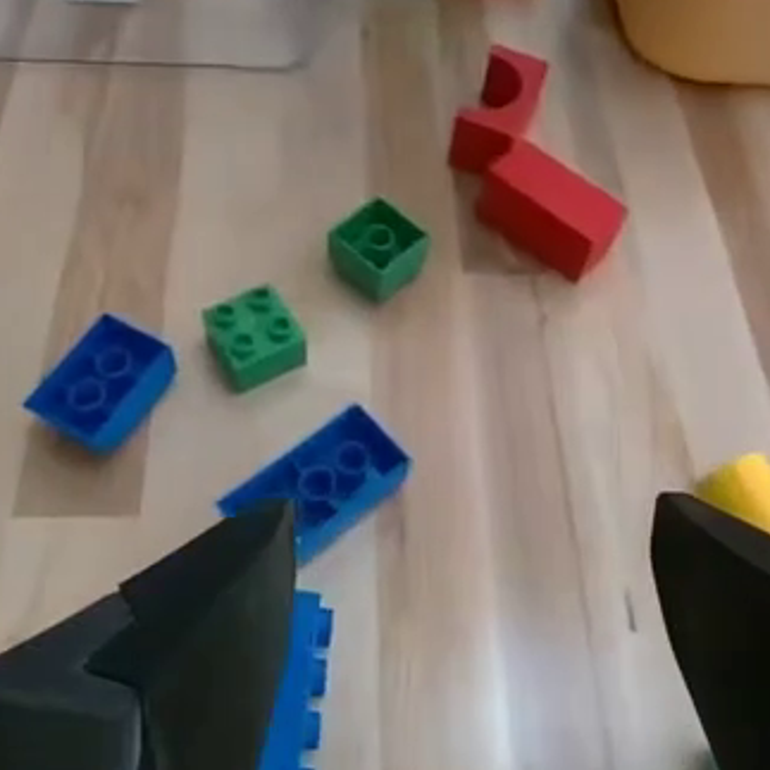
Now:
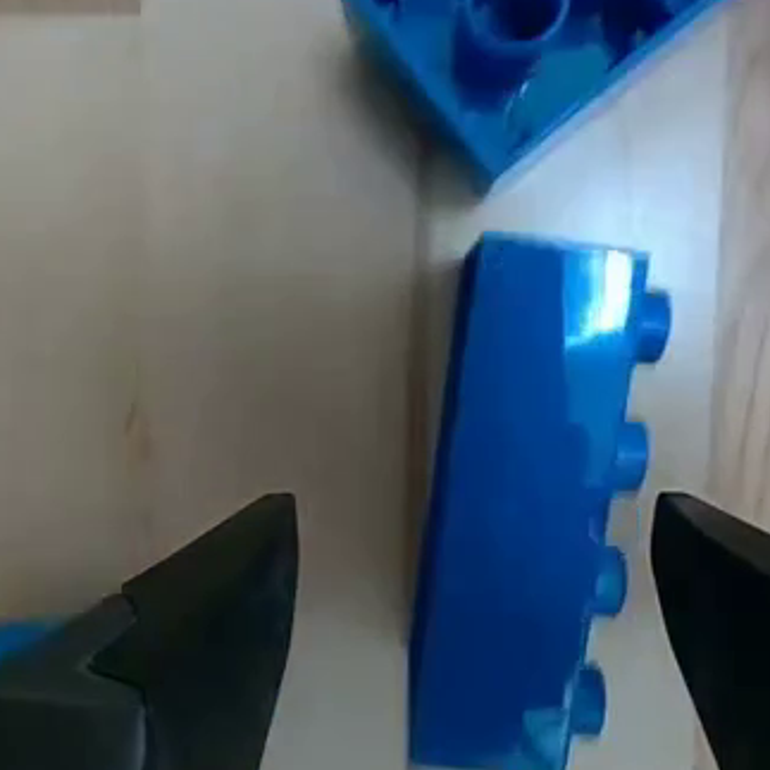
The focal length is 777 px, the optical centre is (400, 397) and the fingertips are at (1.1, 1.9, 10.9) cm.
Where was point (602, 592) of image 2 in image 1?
[308, 736]
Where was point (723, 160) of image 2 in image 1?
[376, 570]
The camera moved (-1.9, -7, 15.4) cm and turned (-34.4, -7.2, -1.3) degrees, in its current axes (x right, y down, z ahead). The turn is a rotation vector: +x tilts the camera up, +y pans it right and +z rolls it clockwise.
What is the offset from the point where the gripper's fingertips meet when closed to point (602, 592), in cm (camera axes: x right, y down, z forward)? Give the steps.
In image 1: (308, 736)
Lens distortion: small
Without the rotation = (308, 736) rotated by (34.4, 7.2, 1.3) degrees = (410, 246)
Disparity in y = 246 - 592 = -346 px
Pixels from centre = 246 - 397 = -151 px
Depth = (focal length * move down - pixels from centre * move ahead) / disparity = (777 * (-7) - (-151) * 15.4) / (-346) = (-5439 - (-2325.4)) / (-346) = -3113.6 / (-346) = 9.0 cm
Right of the camera = (x - centre x) * depth / focal length = (602 - 400) * 9.0 / 777 = 2.3 cm
Down from the camera = (y - centre y) * depth / focal length = (592 - 397) * 9.0 / 777 = 2.3 cm
Offset = (right, down, depth) - fingertips = (2.3, 2.3, 9.0) - (1.1, 1.9, 10.9) = (1.2, 0.4, -1.9) cm
Between the fingers? yes
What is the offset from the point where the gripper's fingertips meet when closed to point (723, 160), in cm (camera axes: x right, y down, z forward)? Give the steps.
In image 1: (376, 570)
Lens distortion: small
Without the rotation = (376, 570) rotated by (34.4, 7.2, 1.3) degrees = (480, 85)
Disparity in x = 480 - 723 = -243 px
Pixels from centre = 480 - 400 = 80 px
Depth = (focal length * move right - pixels from centre * move ahead) / disparity = (777 * (-1.9) - 80 * 15.4) / (-243) = (-1476.3 - 1232) / (-243) = -2708.3 / (-243) = 11.1 cm
Right of the camera = (x - centre x) * depth / focal length = (723 - 400) * 11.1 / 777 = 4.6 cm
Down from the camera = (y - centre y) * depth / focal length = (160 - 397) * 11.1 / 777 = -3.4 cm
Offset = (right, down, depth) - fingertips = (4.6, -3.4, 11.1) - (1.1, 1.9, 10.9) = (3.5, -5.3, 0.2) cm
Between the fingers? no
